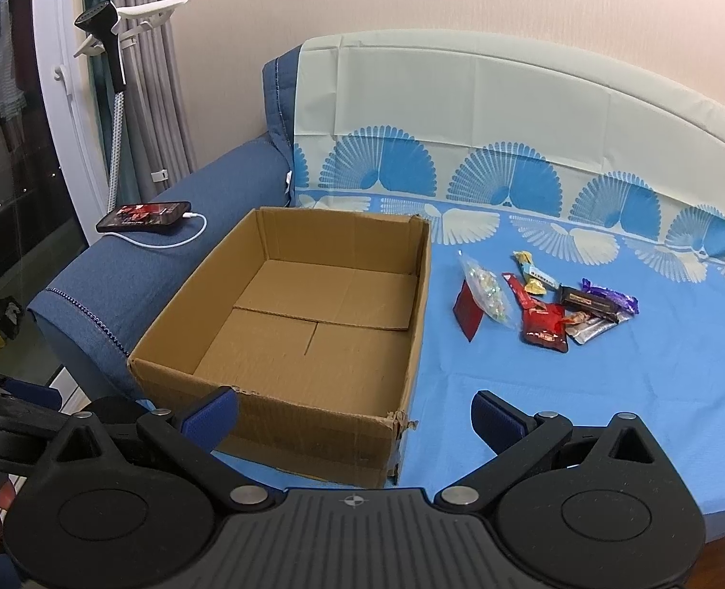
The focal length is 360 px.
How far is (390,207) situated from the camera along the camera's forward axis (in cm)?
76.5

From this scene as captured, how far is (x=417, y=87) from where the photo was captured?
0.662 m

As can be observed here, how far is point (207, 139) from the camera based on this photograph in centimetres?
101.0

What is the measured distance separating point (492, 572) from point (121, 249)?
0.525 metres

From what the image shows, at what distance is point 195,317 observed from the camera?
42.4 cm

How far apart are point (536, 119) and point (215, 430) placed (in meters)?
0.794

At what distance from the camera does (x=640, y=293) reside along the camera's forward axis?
1.752ft

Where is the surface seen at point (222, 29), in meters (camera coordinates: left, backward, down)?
(0.407, -0.782, -0.787)

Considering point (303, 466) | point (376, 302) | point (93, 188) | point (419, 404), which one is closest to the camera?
point (303, 466)

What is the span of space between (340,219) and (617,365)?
47.6cm

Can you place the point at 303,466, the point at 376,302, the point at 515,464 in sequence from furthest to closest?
1. the point at 376,302
2. the point at 303,466
3. the point at 515,464

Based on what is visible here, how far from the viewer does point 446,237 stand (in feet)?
2.257

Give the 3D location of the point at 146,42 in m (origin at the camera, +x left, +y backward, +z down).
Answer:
(0.604, -0.682, -0.722)

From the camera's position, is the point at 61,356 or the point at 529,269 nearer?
the point at 61,356

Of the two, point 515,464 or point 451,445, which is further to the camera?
point 451,445

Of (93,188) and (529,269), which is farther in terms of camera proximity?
(93,188)

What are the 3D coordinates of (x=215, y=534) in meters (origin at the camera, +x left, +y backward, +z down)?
(0.023, -0.044, 0.038)

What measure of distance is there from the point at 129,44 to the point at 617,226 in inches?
49.47

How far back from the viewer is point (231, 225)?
550mm

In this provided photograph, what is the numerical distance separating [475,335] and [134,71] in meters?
0.967

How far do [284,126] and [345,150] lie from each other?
0.156 m

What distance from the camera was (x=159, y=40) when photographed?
0.740m

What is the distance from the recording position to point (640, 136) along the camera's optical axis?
0.570 metres
